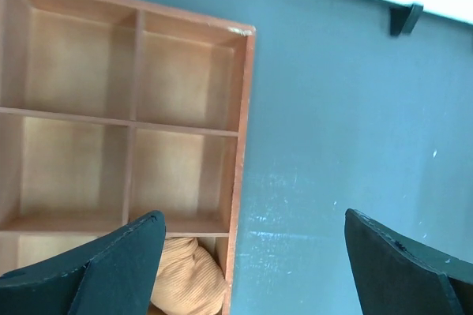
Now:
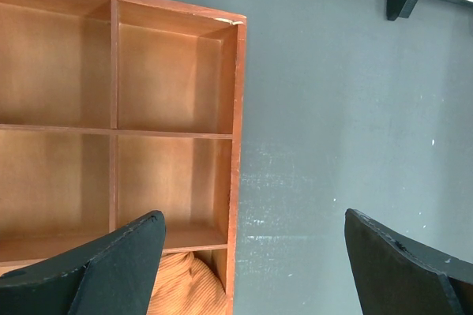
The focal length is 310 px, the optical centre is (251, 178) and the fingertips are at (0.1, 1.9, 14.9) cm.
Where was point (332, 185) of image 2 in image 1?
[334, 188]
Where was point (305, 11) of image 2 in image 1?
[312, 25]
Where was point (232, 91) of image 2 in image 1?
[240, 94]
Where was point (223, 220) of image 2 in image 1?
[227, 211]
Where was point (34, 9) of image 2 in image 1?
[72, 17]
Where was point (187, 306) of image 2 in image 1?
[189, 288]
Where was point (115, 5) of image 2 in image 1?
[142, 14]
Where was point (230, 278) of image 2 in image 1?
[230, 266]
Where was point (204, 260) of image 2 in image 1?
[207, 248]
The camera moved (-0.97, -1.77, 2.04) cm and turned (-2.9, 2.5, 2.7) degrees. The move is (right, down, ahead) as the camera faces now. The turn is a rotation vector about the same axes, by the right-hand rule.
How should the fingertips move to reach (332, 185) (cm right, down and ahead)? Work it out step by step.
Same point in image 1: (334, 188)
Lens distortion: small
With the camera's turn undone = (334, 188) rotated by (2.9, -2.5, -2.7) degrees = (320, 169)
Disparity in y = 169 - 185 = -16 px
Pixels from centre = 169 - 178 = -9 px
Depth = (focal length * move down - pixels from centre * move ahead) / disparity = (310 * (-1.77) - (-9) * 2.04) / (-16) = (-548.7 - (-18.36)) / (-16) = -530.34 / (-16) = 33.1 cm
Right of the camera = (x - centre x) * depth / focal length = (332 - 251) * 33.1 / 310 = 8.6 cm
Down from the camera = (y - centre y) * depth / focal length = (185 - 178) * 33.1 / 310 = 0.7 cm
Offset = (right, down, depth) - fingertips = (8.6, 0.7, 33.1) - (0.1, 1.9, 14.9) = (8.5, -1.2, 18.2) cm
If I closed now, would that point be between the fingertips? no
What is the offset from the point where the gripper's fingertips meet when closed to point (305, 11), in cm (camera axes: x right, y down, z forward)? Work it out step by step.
Same point in image 1: (312, 25)
Lens distortion: small, but there's too little parallax to triangulate reliably
Depth by eye ~ 29.2 cm
Right of the camera ~ 5.2 cm
Down from the camera ~ -15.9 cm
Offset = (right, down, depth) - fingertips = (5.2, -15.9, 29.2) - (0.1, 1.9, 14.9) = (5.1, -17.8, 14.3) cm
If I closed now, would that point be between the fingertips? no
